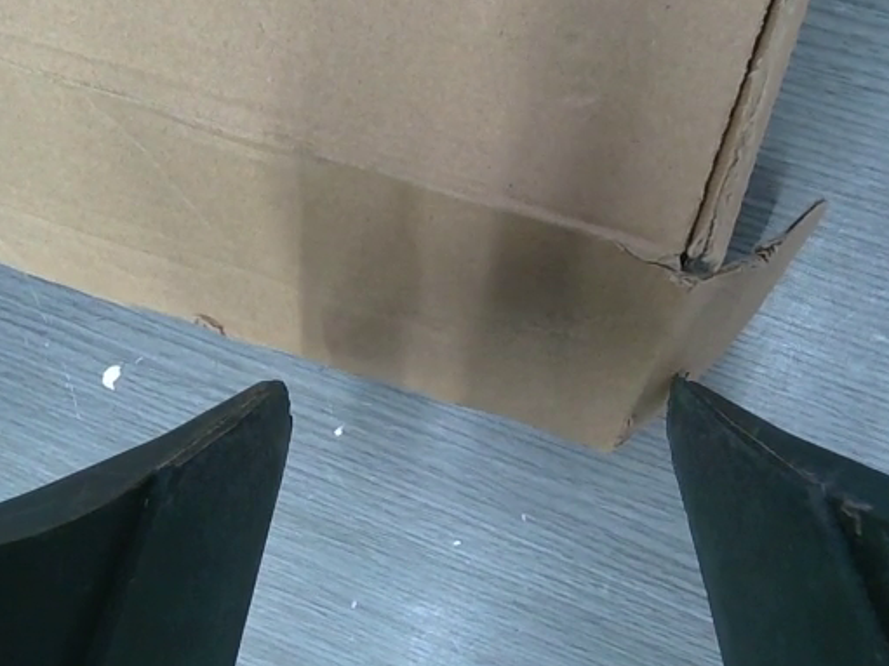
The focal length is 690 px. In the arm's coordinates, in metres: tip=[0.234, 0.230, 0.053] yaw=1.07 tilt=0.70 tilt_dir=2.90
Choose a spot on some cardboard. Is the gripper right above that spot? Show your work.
Cardboard: pixel (423, 138)
Spot straight below the gripper: (471, 392)
Offset right in the picture ~ -0.004 m
Offset up in the picture ~ 0.054 m
Picture right, in the arm's axes = (cos(yaw), sin(yaw)) = (cos(1.07), sin(1.07)) = (0.480, 0.877)
Picture up, in the arm's axes = (-sin(yaw), cos(yaw)) = (-0.877, 0.480)
Move = offset right * picture right + offset up * picture up = -0.004 * (0.480, 0.877) + 0.054 * (-0.877, 0.480) = (-0.049, 0.022) m
Target = tip + move = (0.234, 0.230) + (-0.049, 0.022) = (0.185, 0.252) m
Distance to move = sqrt((-0.049)**2 + 0.022**2) = 0.054 m
Lined up (within 0.02 m)? 0.054 >= 0.02, so no
